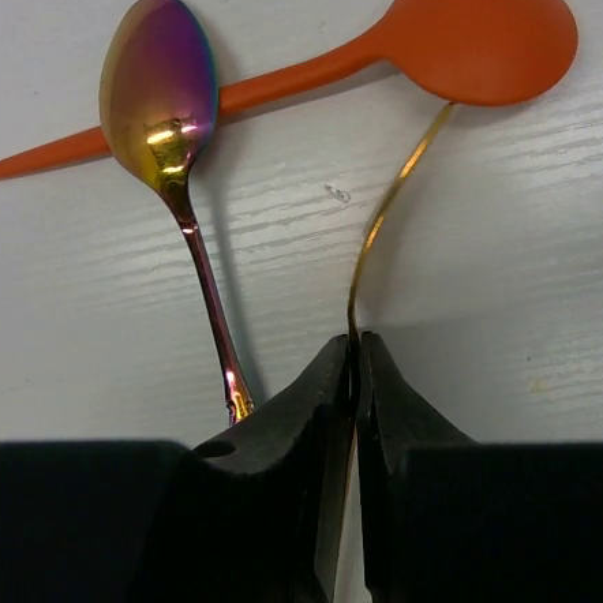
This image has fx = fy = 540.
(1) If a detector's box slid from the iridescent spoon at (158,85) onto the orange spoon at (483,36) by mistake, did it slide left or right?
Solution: right
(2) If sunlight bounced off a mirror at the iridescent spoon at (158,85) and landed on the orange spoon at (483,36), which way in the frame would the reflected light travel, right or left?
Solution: right
